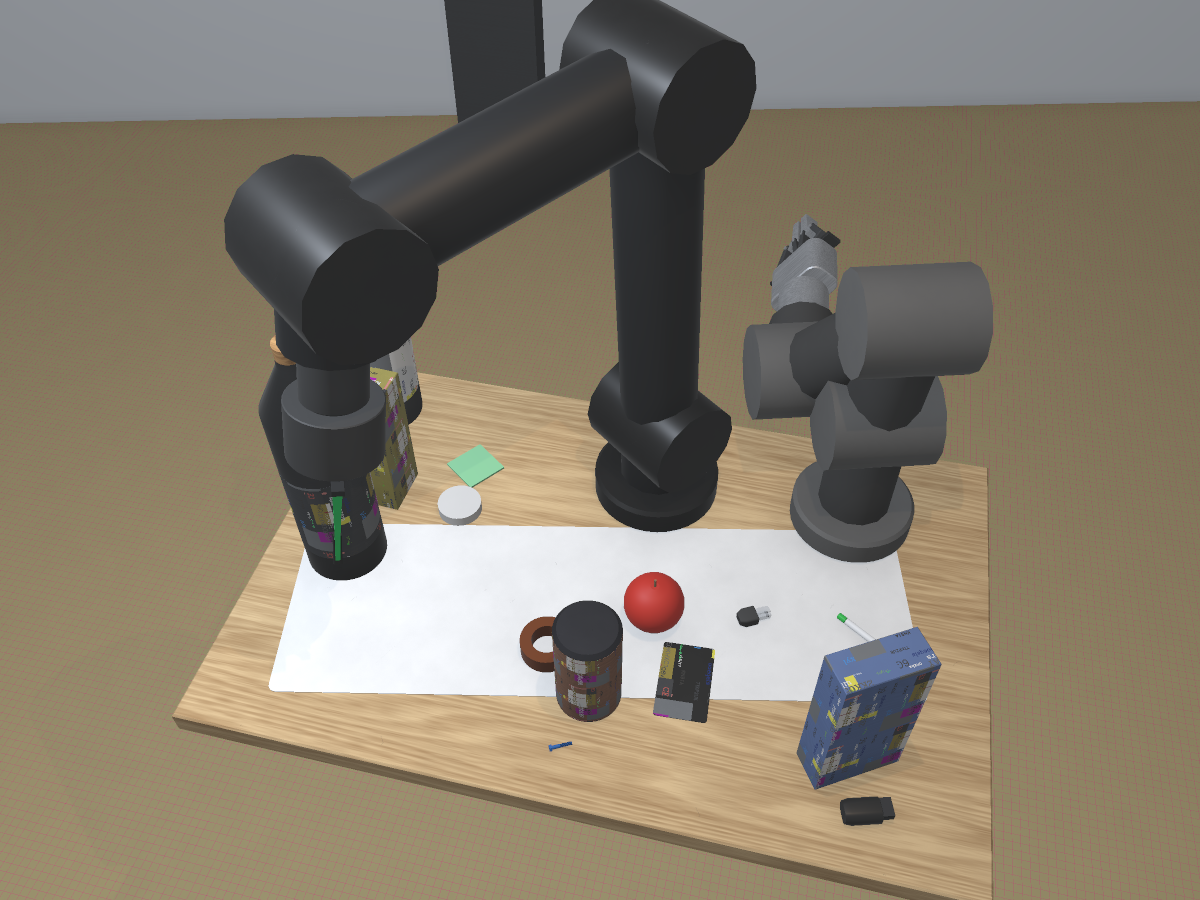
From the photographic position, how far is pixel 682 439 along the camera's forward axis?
1100 mm

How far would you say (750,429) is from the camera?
1.312m

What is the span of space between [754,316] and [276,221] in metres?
2.016

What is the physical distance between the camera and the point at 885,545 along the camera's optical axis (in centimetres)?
115.1

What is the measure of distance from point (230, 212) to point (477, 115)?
0.638 ft

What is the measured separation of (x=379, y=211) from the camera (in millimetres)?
730

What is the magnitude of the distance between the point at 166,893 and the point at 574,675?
3.591 feet

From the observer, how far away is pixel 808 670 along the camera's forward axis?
107.9cm

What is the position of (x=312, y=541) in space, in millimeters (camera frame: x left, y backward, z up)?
(304, -1112, -97)

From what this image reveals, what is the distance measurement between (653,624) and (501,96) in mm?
2319

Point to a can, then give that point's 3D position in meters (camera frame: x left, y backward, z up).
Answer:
(588, 660), at (0.010, -0.952, -0.191)

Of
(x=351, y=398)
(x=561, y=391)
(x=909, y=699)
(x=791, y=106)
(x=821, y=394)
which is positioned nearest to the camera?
(x=351, y=398)

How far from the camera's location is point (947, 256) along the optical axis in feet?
9.187

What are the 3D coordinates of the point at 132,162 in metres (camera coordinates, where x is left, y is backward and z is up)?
(1.389, -3.122, 0.854)

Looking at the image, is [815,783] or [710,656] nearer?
[815,783]

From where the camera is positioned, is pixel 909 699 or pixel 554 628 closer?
pixel 909 699

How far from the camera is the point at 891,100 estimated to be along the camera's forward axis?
3307mm

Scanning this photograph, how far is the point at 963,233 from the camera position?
286.9 cm
